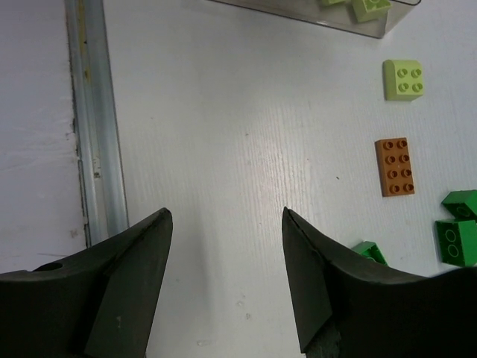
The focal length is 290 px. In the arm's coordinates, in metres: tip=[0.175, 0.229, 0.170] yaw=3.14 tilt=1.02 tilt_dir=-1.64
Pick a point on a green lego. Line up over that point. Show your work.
Green lego: at (403, 74)
Spot straight below the gripper: (216, 218)
Gap right in the picture ≈ 0.200 m
Gap up in the picture ≈ 0.157 m
Picture right, in the arm's axes = (cos(yaw), sin(yaw)) = (cos(3.14), sin(3.14)) = (-1.000, 0.002)
Picture up, in the arm's axes = (-sin(yaw), cos(yaw)) = (-0.002, -1.000)
Move = gap right × picture right + gap up × picture up = 0.200 × (-1.000, 0.002) + 0.157 × (-0.002, -1.000) = (-0.200, -0.157) m
Target = tip + move = (0.175, 0.229) + (-0.200, -0.157) = (-0.025, 0.072) m
Length of the move = √((-0.200)² + (-0.157)²) = 0.254 m
Lined up before the move (within 0.02 m)? 0.254 ≥ 0.02, so no
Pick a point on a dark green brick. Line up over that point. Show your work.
Dark green brick: at (460, 203)
Spot straight below the gripper: (216, 218)
Gap right in the picture ≈ 0.256 m
Gap up in the picture ≈ 0.017 m
Picture right, in the arm's axes = (cos(yaw), sin(yaw)) = (cos(3.14), sin(3.14)) = (-1.000, 0.002)
Picture up, in the arm's axes = (-sin(yaw), cos(yaw)) = (-0.002, -1.000)
Move = gap right × picture right + gap up × picture up = 0.256 × (-1.000, 0.002) + 0.017 × (-0.002, -1.000) = (-0.256, -0.016) m
Target = tip + move = (0.175, 0.229) + (-0.256, -0.016) = (-0.081, 0.213) m
Length of the move = √((-0.256)² + (-0.016)²) = 0.256 m
Lined up before the move (within 0.02 m)? 0.256 ≥ 0.02, so no
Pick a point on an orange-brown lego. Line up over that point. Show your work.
Orange-brown lego: at (391, 151)
Spot straight below the gripper: (216, 218)
Gap right in the picture ≈ 0.190 m
Gap up in the picture ≈ 0.075 m
Picture right, in the arm's axes = (cos(yaw), sin(yaw)) = (cos(3.14), sin(3.14)) = (-1.000, 0.002)
Picture up, in the arm's axes = (-sin(yaw), cos(yaw)) = (-0.002, -1.000)
Move = gap right × picture right + gap up × picture up = 0.190 × (-1.000, 0.002) + 0.075 × (-0.002, -1.000) = (-0.190, -0.075) m
Target = tip + move = (0.175, 0.229) + (-0.190, -0.075) = (-0.015, 0.154) m
Length of the move = √((-0.190)² + (-0.075)²) = 0.204 m
Lined up before the move (within 0.02 m)? 0.204 ≥ 0.02, so no
